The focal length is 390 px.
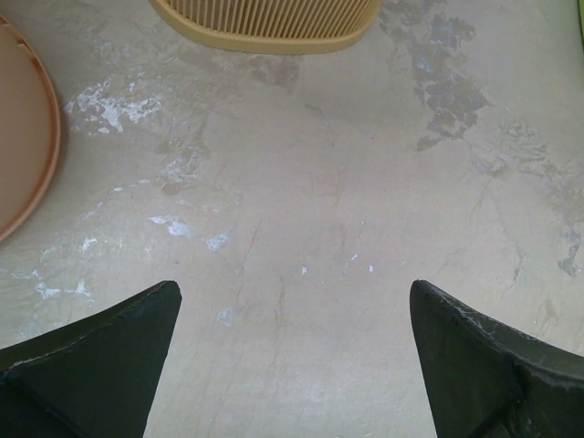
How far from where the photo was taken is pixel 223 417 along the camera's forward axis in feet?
1.178

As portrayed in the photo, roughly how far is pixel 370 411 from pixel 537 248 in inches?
10.87

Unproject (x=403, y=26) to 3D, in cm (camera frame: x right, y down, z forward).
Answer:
(12.5, -21.6, 43.2)

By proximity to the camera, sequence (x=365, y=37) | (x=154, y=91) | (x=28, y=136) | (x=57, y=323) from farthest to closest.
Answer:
(x=365, y=37) > (x=154, y=91) > (x=57, y=323) > (x=28, y=136)

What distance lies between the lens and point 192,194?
36.7 cm

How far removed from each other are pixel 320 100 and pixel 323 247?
0.492 ft

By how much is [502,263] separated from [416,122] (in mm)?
192

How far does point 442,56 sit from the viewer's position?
1.448 ft

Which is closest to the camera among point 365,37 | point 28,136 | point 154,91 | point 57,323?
point 28,136

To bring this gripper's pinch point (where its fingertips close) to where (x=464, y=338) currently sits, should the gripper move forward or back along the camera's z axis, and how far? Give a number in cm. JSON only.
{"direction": "back", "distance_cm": 5.5}

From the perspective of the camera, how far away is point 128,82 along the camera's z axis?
0.360 meters

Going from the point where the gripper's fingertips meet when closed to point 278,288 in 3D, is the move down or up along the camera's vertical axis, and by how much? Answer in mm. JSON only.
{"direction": "down", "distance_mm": 42}

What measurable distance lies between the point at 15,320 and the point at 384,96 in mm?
399

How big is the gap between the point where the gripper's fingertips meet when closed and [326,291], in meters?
0.249

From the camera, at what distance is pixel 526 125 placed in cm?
46.4

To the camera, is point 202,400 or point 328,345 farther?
point 328,345

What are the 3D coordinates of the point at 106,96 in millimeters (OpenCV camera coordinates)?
(-163, -108, 355)

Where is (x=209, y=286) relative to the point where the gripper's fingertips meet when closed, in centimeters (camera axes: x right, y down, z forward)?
(-7.7, 3.6, 21.6)

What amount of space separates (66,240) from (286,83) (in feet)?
0.809

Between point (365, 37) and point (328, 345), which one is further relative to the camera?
point (365, 37)

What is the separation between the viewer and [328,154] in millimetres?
401

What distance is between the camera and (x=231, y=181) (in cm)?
37.6

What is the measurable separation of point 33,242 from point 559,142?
1.910ft

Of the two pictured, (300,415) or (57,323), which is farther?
(300,415)

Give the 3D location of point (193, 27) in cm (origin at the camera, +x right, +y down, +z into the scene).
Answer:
(-8.8, -17.2, 36.0)

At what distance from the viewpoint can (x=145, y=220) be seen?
35.6 centimetres

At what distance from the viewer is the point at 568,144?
0.479m
